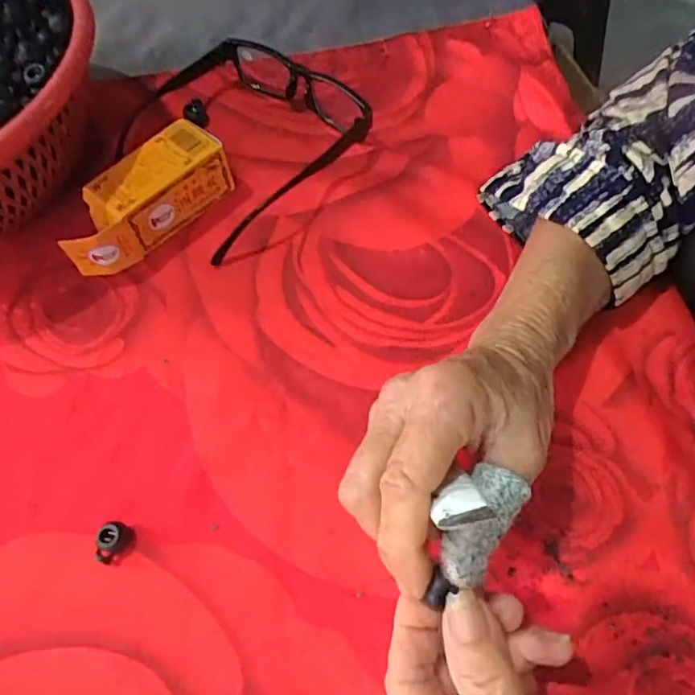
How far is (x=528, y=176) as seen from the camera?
31.4 cm

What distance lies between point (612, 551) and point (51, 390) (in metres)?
0.30

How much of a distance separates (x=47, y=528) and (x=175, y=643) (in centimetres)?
8.9

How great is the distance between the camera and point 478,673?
190 mm

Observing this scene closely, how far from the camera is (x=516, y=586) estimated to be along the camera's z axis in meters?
0.26

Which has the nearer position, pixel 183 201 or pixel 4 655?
pixel 4 655

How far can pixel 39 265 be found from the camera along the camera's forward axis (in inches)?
14.44

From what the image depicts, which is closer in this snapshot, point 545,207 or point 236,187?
point 545,207

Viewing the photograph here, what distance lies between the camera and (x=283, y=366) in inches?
12.59

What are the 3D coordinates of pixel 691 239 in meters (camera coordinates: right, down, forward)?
(0.183, -0.058, 0.301)

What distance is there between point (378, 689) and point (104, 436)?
7.36 inches

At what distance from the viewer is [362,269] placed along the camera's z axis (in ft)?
1.15

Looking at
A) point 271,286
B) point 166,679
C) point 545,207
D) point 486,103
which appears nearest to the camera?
point 166,679

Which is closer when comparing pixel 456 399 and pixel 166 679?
pixel 456 399

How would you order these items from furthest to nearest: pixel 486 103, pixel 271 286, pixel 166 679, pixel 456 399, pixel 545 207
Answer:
pixel 486 103 → pixel 271 286 → pixel 545 207 → pixel 166 679 → pixel 456 399

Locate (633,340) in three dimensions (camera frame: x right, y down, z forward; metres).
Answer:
(0.158, -0.004, 0.312)

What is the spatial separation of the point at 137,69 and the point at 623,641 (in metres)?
0.53

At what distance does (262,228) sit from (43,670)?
10.22 inches

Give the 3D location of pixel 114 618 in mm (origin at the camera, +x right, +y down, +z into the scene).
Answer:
(-108, 126, 263)

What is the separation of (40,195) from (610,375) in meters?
0.35

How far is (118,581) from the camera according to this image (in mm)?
271

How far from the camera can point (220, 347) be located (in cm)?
32.7

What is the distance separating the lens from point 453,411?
206 millimetres
